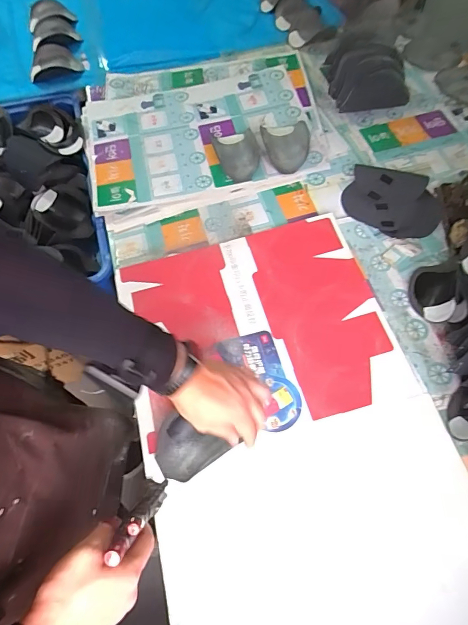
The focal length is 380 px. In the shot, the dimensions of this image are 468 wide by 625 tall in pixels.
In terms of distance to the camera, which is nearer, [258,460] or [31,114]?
[258,460]

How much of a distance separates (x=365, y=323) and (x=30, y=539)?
584 mm

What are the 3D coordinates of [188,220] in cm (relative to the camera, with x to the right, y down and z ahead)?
(-9.9, -20.2, 83.6)

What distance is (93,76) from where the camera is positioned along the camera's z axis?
3.630ft

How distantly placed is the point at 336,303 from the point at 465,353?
8.71 inches

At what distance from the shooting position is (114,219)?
83.7cm

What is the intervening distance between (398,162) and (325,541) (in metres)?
0.808

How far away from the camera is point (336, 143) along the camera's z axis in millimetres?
931

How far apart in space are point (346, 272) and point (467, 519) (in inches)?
17.40

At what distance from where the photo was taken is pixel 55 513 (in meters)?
0.432

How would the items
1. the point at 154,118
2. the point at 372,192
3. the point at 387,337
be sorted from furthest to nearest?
the point at 154,118
the point at 372,192
the point at 387,337

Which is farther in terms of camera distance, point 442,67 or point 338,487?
point 442,67

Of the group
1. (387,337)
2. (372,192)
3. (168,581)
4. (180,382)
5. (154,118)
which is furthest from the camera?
(154,118)

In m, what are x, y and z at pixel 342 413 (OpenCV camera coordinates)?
(0.178, 0.166, 0.626)

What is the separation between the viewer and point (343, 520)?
0.585 metres

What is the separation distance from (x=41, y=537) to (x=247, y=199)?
715mm

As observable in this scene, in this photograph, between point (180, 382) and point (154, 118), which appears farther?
point (154, 118)

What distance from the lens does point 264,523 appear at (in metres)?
0.588

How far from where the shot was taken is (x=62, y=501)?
1.441ft

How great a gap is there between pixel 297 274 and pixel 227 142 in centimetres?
41.6

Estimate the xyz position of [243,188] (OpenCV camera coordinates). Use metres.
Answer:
(0.022, -0.284, 0.874)

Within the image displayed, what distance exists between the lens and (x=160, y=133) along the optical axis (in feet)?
3.181

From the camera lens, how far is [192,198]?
86.1 cm
